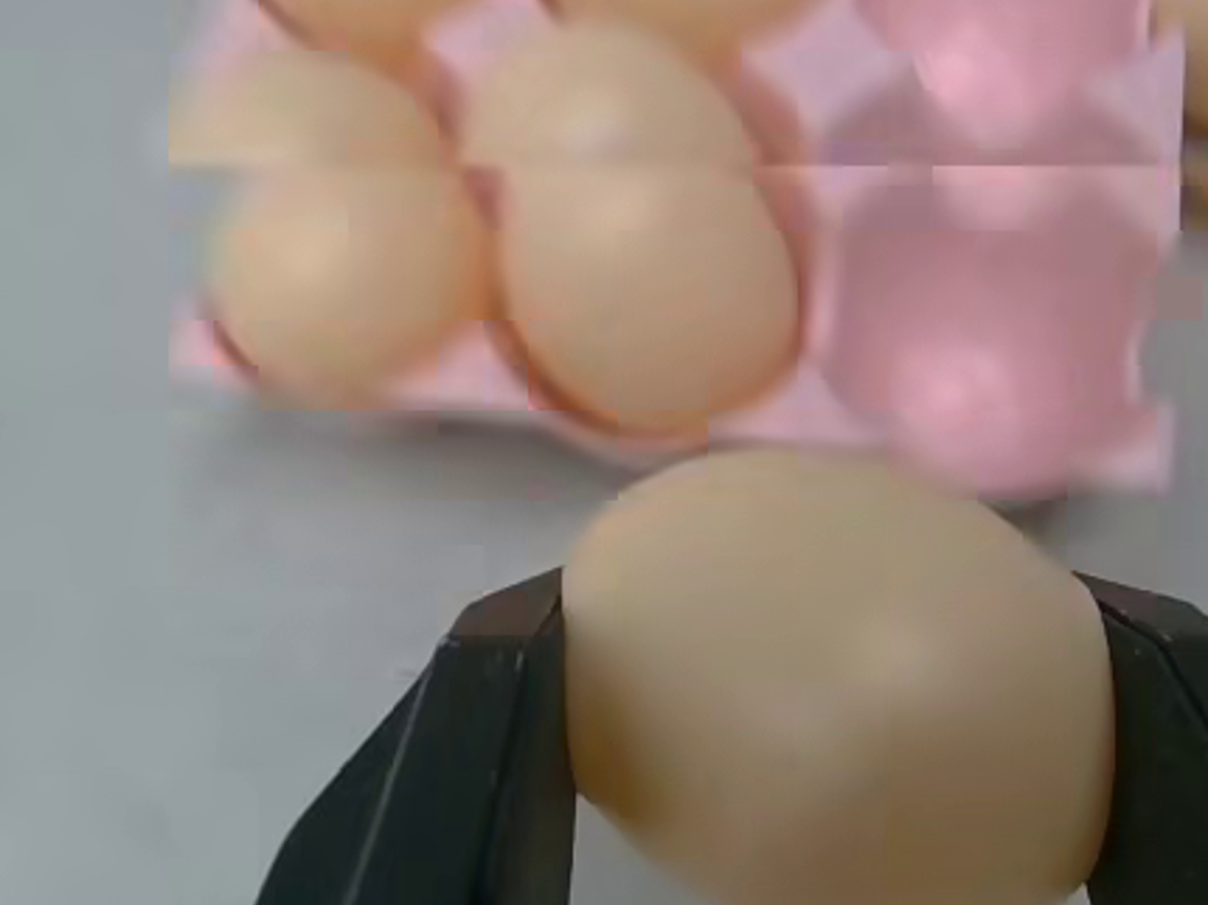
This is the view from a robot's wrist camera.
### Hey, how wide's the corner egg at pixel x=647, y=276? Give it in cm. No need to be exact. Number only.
4

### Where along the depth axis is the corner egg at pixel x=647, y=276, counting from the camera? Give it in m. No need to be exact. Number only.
0.14

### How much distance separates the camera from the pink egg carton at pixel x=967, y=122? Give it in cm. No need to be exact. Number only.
17

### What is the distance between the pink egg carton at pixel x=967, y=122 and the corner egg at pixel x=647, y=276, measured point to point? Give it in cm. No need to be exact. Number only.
7

